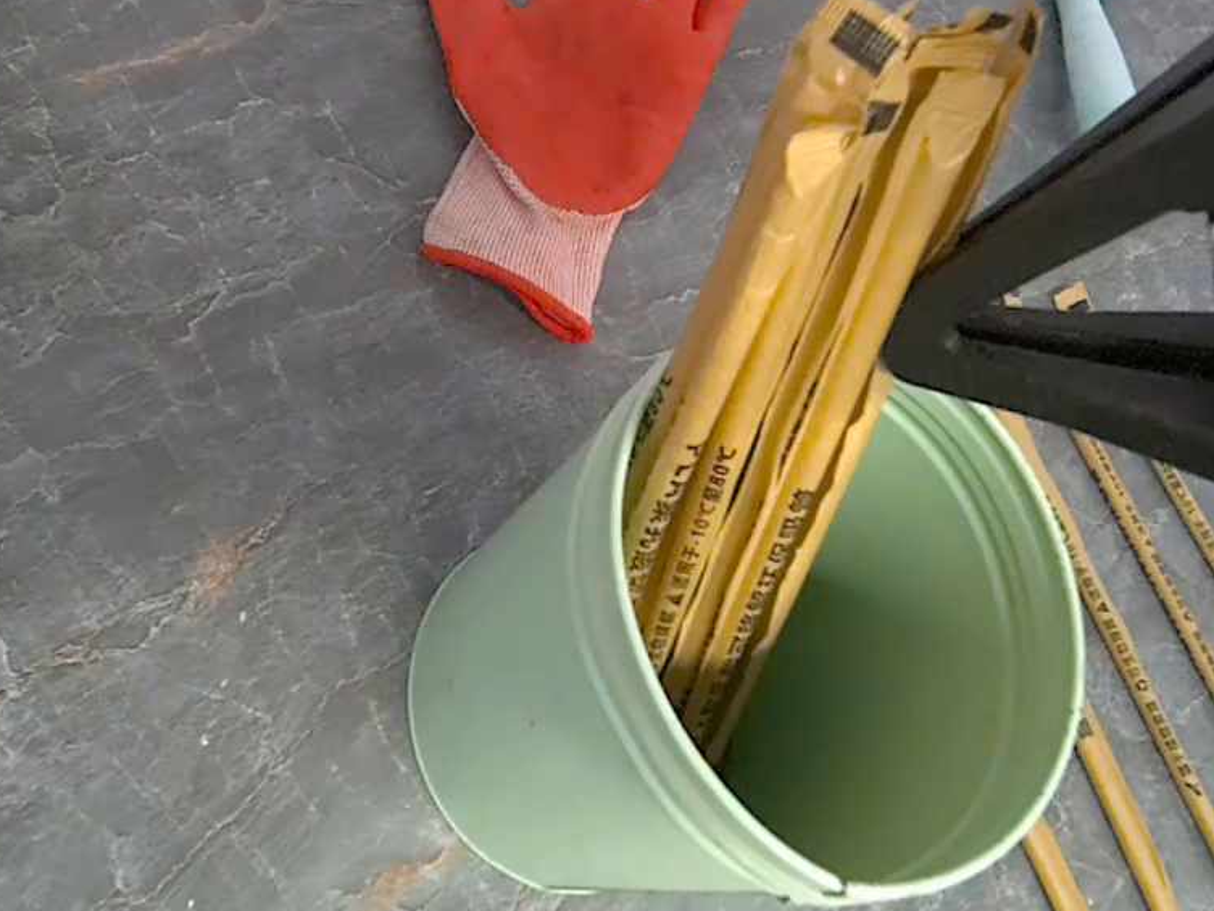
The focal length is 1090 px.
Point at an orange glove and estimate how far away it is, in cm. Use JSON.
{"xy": [581, 74], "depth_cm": 42.5}
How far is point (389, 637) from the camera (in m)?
0.334
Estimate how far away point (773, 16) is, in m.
0.488
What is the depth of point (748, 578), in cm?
21.1
